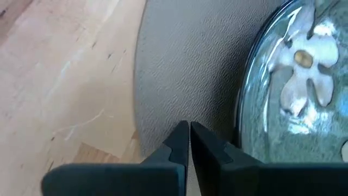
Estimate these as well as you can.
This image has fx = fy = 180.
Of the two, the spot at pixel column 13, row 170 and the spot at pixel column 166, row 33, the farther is the spot at pixel column 166, row 33.
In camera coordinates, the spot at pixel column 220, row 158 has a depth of 6.2 centimeters.
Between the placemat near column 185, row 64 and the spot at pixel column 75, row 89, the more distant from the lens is the placemat near column 185, row 64.
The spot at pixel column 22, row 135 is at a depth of 8.3 centimeters.
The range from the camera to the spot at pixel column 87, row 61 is 9.4 centimeters.
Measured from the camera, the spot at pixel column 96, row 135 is 9.5 centimeters away.
